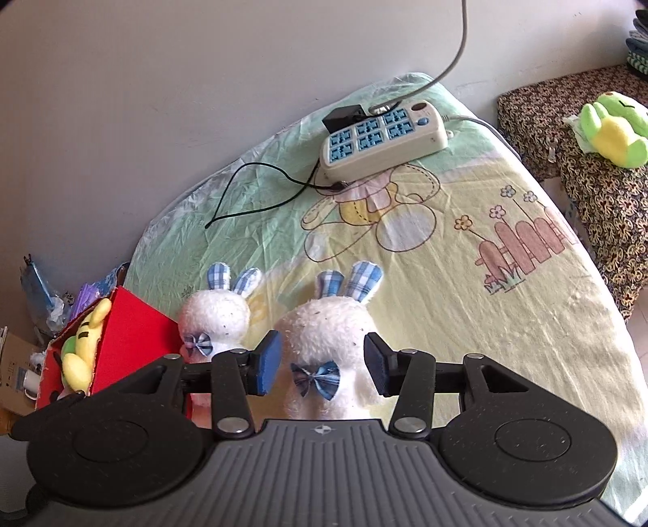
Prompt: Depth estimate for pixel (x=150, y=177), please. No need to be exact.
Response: approximately 25 in

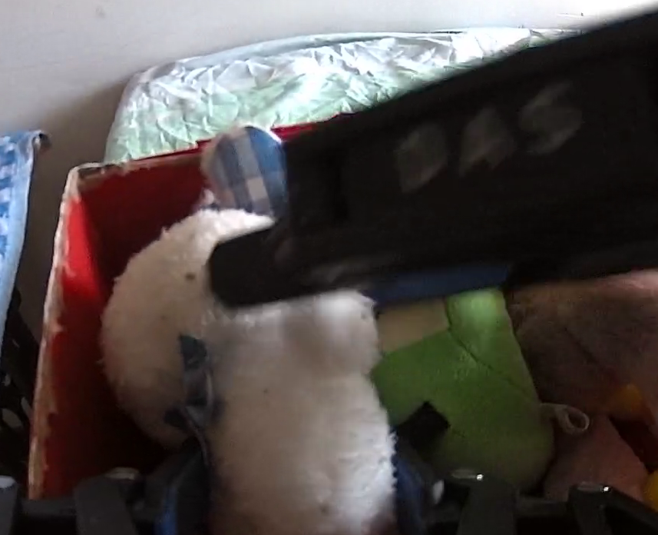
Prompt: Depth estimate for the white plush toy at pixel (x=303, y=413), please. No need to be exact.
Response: approximately 5 in

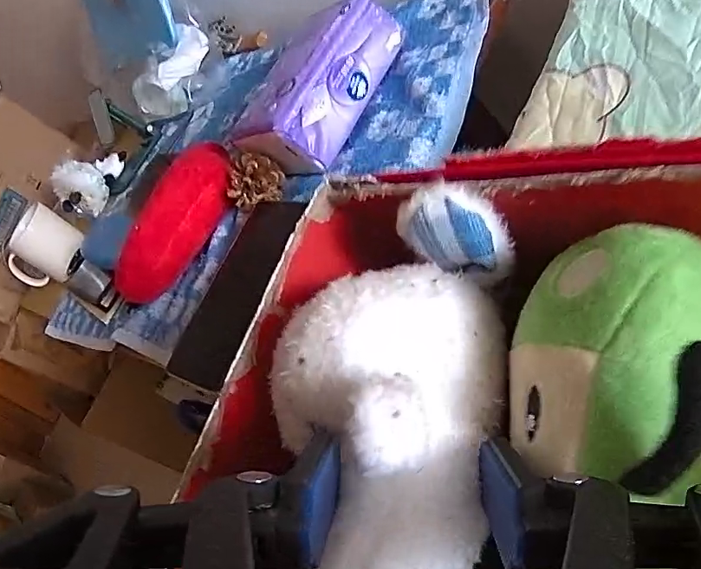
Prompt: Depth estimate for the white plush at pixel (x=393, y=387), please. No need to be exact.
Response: approximately 6 in

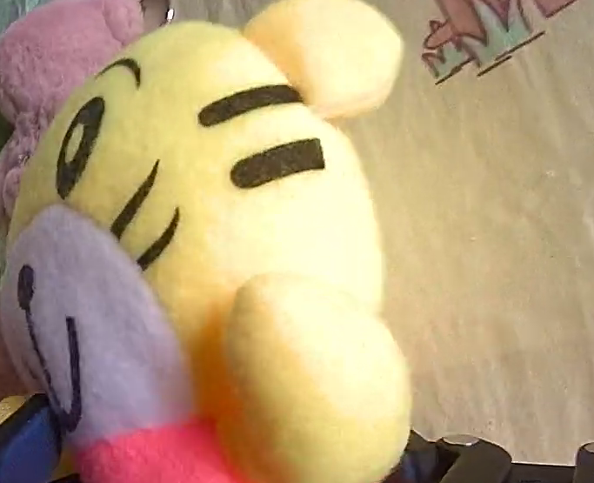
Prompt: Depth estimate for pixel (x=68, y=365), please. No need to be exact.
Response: approximately 5 in

